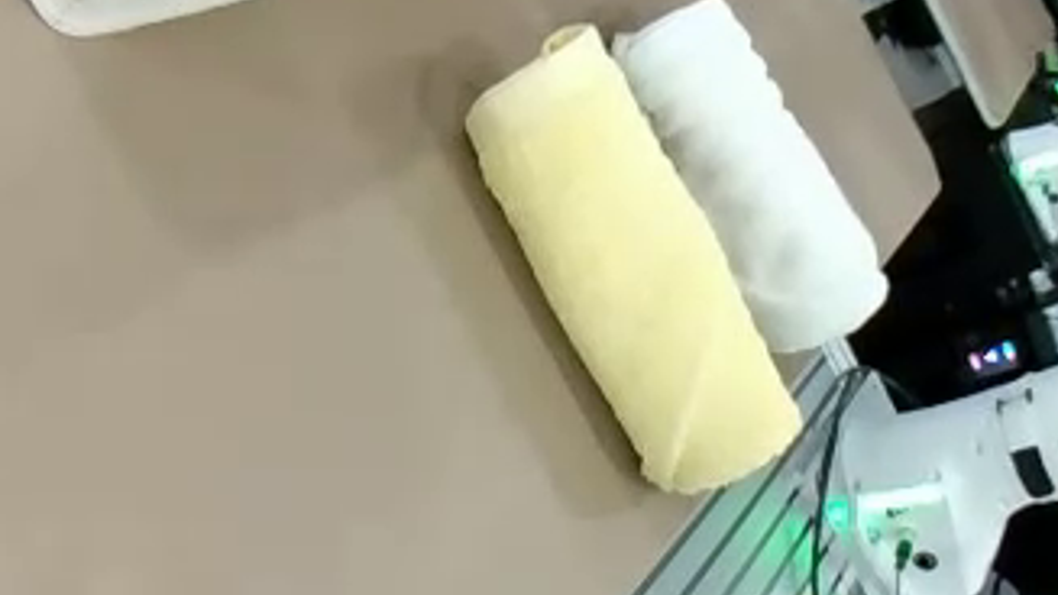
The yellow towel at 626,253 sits 20.3 in from the camera.
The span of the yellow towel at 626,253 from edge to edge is 3.1 in.
